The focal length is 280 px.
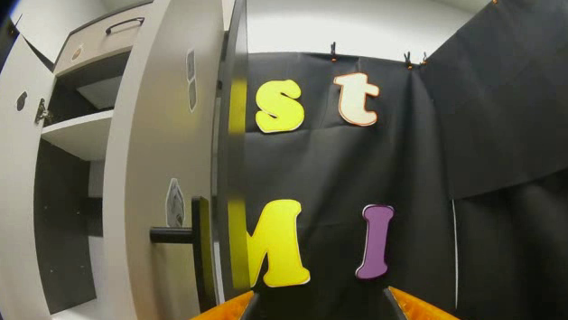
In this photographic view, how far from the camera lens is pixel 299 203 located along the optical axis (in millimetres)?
781

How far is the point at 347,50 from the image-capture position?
2.987 feet

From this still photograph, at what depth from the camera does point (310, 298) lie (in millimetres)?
721

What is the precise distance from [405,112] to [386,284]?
67.6cm

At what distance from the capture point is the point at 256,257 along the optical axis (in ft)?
2.393

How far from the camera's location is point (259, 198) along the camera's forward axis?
76.9 cm

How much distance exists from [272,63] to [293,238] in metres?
0.630

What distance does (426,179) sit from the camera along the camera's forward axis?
32.61 inches

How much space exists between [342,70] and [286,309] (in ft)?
2.975

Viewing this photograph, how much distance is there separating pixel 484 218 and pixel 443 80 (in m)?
0.548

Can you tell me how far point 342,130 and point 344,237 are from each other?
1.216 ft

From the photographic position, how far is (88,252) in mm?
599

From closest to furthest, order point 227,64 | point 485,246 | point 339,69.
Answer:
point 227,64, point 485,246, point 339,69

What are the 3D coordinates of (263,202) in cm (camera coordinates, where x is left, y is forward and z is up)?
(5.9, 76.8, -13.3)

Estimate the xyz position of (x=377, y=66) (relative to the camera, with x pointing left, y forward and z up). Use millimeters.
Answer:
(-328, 915, 407)

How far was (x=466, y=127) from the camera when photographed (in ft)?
2.374

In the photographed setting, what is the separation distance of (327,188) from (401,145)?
31.8 cm

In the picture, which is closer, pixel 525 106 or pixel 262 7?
pixel 525 106

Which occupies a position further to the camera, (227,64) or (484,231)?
(484,231)

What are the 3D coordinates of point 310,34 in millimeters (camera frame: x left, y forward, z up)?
(-81, 905, 535)

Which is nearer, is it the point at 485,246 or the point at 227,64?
the point at 227,64

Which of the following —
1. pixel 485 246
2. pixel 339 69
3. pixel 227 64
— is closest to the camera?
pixel 227 64

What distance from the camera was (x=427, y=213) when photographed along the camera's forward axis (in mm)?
811
